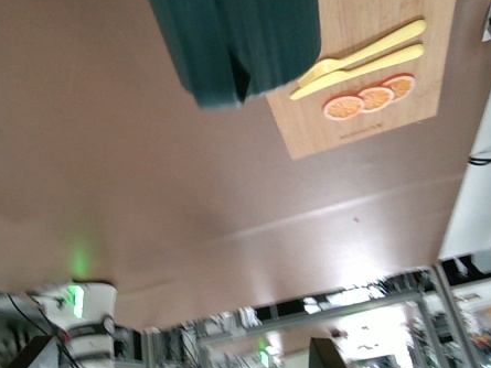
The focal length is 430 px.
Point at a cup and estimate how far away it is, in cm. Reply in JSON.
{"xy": [228, 9], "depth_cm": 16.2}
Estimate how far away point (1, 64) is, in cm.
49.0
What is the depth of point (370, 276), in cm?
159.3
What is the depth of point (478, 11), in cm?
52.2
